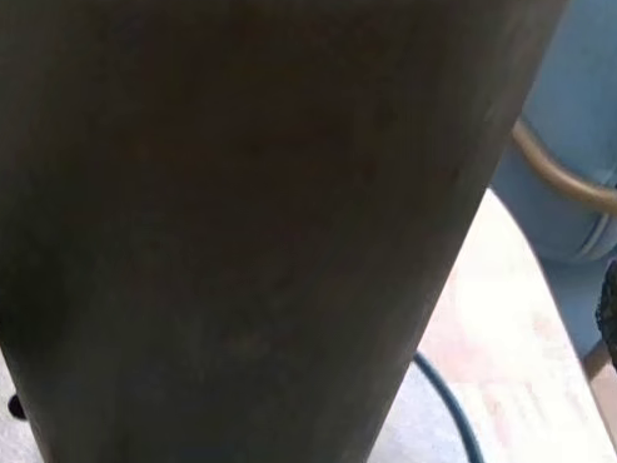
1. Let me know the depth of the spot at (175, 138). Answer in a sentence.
Measured from the camera, the spot at (175, 138) is 7cm away.
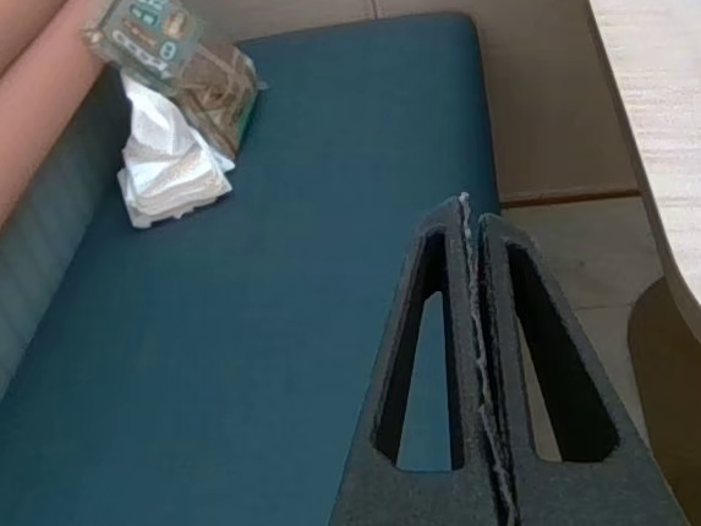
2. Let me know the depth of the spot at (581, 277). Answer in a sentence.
Measured from the camera, the spot at (581, 277) is 137cm away.
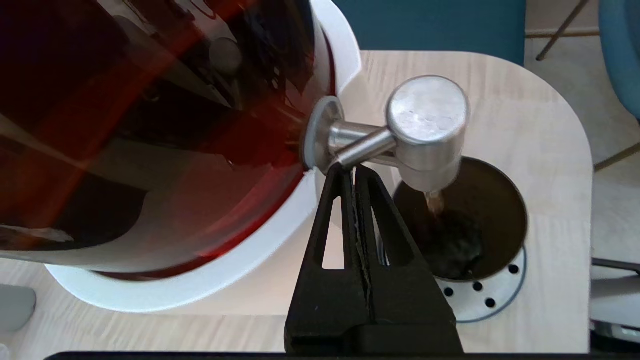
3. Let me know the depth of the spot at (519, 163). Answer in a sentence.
Measured from the camera, the spot at (519, 163) is 35cm away.
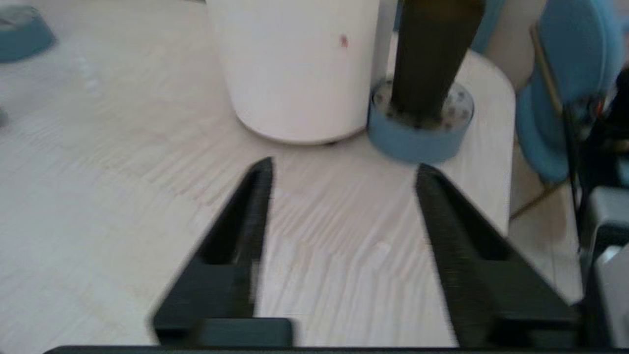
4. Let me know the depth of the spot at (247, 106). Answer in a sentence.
Measured from the camera, the spot at (247, 106) is 38cm away.
